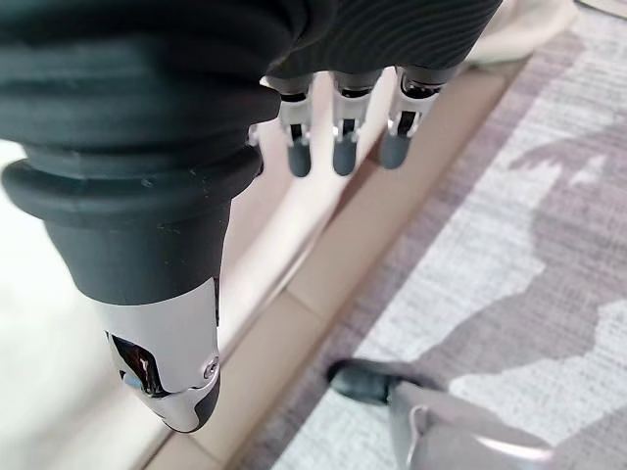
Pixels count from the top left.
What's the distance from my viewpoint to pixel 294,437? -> It's 22.4 in away.
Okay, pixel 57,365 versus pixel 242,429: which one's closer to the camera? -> Pretty sure it's pixel 57,365.
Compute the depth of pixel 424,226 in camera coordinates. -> 25.5 in, roughly.
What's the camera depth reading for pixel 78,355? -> Depth: 10.7 in.
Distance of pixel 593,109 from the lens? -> 25.4 in.
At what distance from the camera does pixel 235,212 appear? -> Close to 12.5 in.
